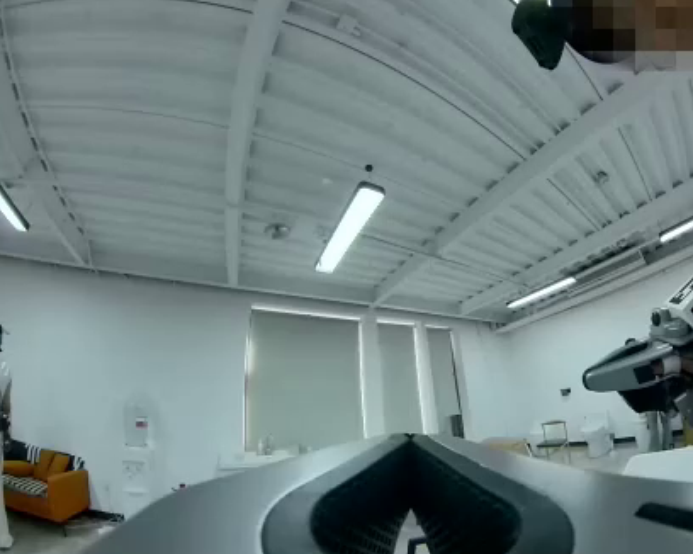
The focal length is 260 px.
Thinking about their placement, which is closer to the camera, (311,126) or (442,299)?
(311,126)

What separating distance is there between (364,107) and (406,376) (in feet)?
12.15

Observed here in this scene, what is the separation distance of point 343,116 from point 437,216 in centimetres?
132.6

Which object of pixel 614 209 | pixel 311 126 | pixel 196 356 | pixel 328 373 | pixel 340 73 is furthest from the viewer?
pixel 328 373

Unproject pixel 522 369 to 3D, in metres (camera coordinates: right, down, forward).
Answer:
(3.585, 1.921, 4.244)

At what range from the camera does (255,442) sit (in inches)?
109.37

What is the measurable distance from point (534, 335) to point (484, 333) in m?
1.06

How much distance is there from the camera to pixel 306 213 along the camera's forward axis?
2.45 meters

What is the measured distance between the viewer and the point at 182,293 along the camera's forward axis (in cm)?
321.9

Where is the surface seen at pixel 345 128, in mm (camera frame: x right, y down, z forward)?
(-44, -1002, 1665)

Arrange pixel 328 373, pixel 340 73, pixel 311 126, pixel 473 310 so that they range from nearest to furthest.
pixel 340 73, pixel 311 126, pixel 328 373, pixel 473 310

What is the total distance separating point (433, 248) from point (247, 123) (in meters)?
2.06

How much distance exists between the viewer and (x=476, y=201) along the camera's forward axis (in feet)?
7.03

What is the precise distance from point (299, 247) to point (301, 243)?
8.1 cm

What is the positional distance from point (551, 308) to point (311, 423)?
180.94 inches

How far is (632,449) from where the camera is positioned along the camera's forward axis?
169.1 cm

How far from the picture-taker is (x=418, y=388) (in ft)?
12.69

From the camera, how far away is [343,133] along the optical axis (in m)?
1.70

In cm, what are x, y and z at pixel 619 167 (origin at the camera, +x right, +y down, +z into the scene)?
(238.6, -114.3, 144.0)

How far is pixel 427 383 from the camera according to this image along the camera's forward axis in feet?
12.54

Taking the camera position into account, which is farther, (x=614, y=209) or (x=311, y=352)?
(x=311, y=352)

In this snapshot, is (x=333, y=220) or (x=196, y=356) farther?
(x=196, y=356)

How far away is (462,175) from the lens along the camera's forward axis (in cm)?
193.3
